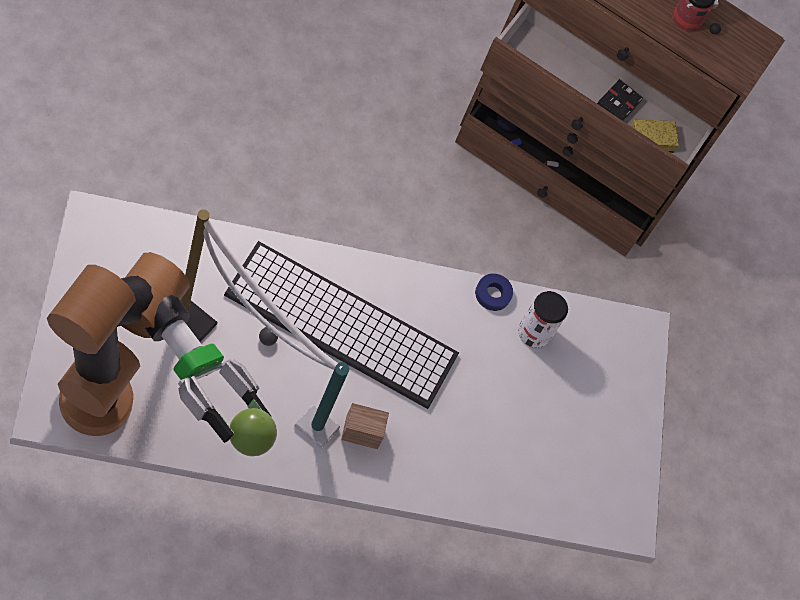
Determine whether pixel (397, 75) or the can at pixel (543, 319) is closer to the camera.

can at pixel (543, 319)

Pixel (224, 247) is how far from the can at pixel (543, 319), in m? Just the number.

0.66

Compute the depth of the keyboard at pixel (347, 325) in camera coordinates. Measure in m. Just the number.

3.32

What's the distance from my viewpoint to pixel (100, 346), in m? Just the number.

2.82

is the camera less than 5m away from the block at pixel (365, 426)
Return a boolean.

True

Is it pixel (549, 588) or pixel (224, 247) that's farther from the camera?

pixel (549, 588)

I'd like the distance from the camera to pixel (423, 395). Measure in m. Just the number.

3.29

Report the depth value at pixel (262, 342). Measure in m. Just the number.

3.27

